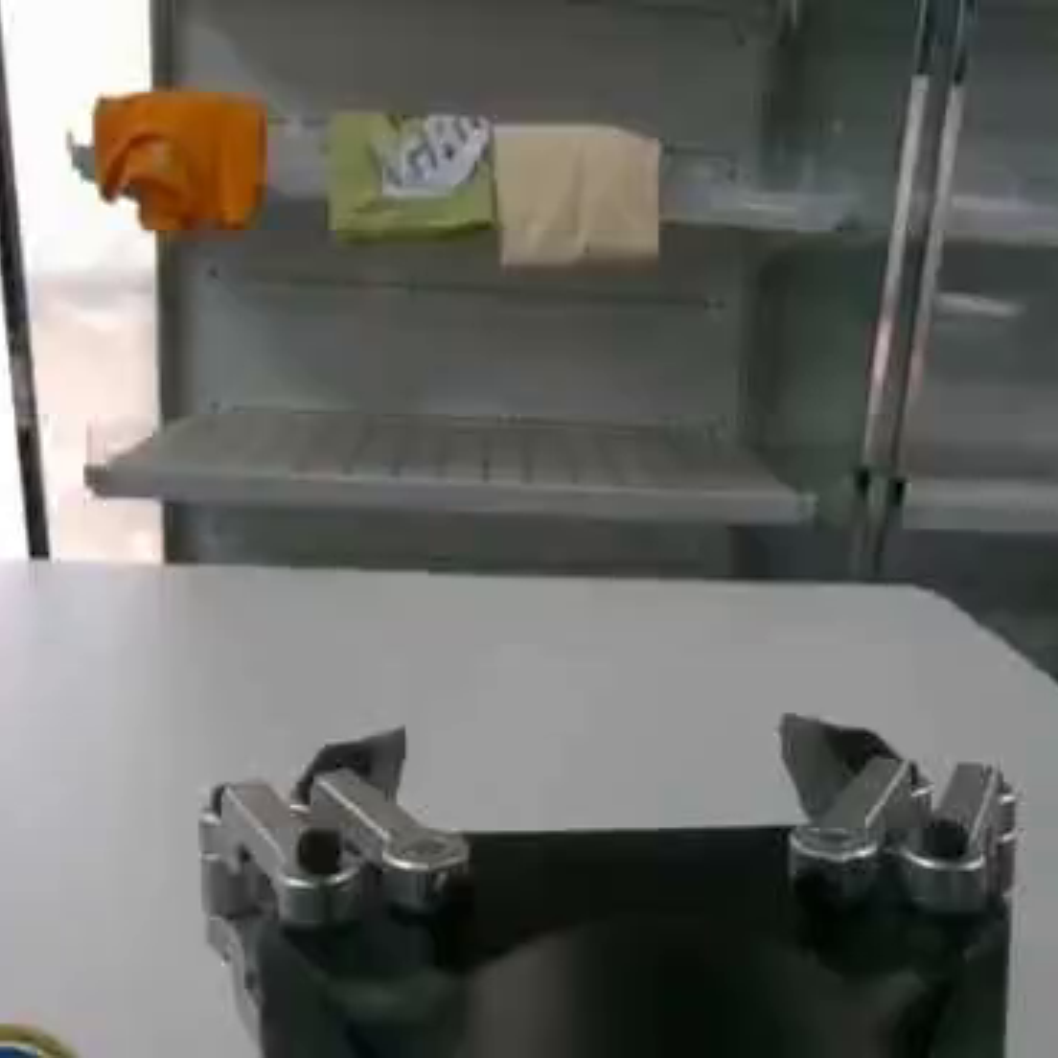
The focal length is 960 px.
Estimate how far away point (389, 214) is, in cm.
107.7
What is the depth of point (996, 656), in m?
0.57
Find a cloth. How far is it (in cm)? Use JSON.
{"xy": [179, 142], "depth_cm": 104.5}
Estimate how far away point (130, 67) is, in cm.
154.0
